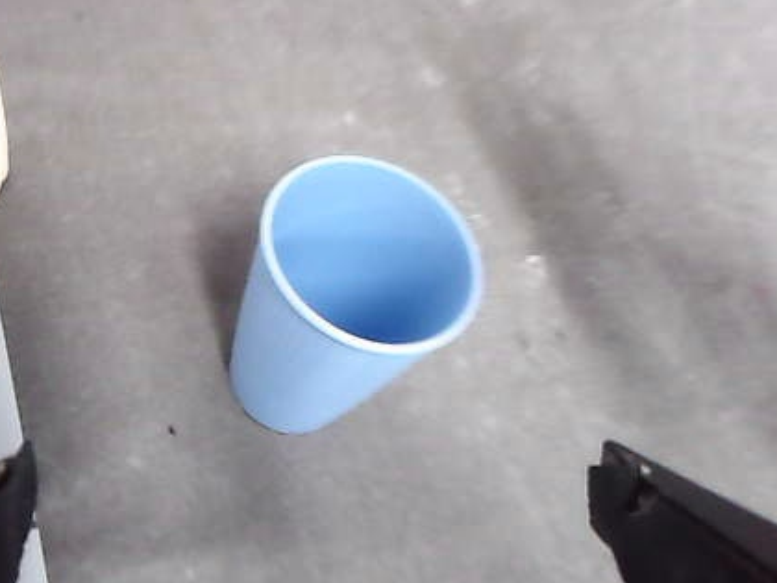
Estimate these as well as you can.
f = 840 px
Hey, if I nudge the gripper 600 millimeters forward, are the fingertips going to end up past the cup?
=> Yes.
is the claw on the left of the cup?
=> Yes.
